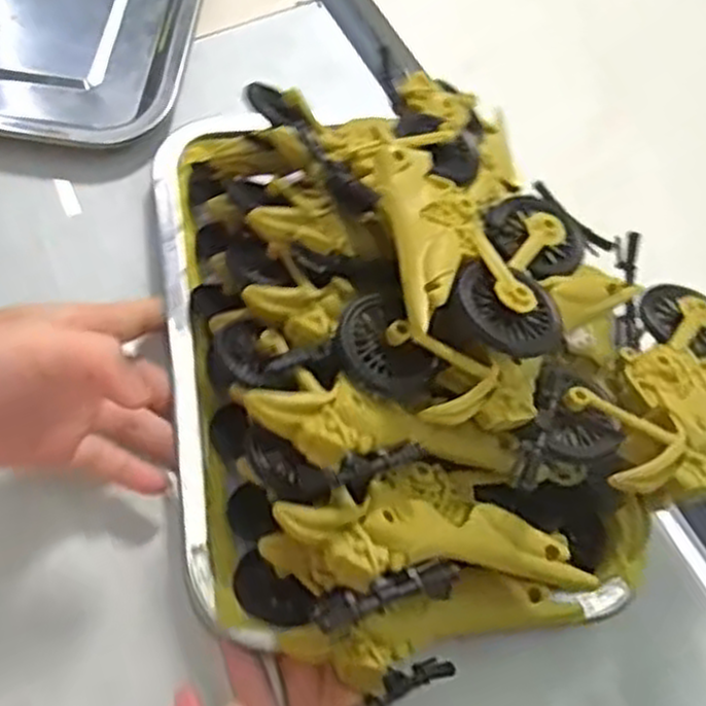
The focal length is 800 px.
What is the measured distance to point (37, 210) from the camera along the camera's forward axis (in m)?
0.402

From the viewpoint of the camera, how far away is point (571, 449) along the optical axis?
1.015 feet

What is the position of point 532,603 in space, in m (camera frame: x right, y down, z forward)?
(0.060, 0.087, 0.330)

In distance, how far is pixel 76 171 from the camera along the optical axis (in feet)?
1.343

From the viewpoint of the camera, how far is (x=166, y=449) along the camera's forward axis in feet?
1.150

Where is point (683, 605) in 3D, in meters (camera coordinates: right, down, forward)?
(0.126, 0.096, 0.378)

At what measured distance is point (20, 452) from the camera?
30.3cm

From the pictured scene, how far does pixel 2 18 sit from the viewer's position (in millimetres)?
432

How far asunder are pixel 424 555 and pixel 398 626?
3.6 centimetres

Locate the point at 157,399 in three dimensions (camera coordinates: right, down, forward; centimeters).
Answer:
(-9.0, 2.0, 35.7)

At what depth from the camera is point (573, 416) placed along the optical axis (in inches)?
12.38

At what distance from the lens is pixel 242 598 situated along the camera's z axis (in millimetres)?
330

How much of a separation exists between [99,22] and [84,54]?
0.030 metres

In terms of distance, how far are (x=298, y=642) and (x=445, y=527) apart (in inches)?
2.63

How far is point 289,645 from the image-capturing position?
1.004 ft
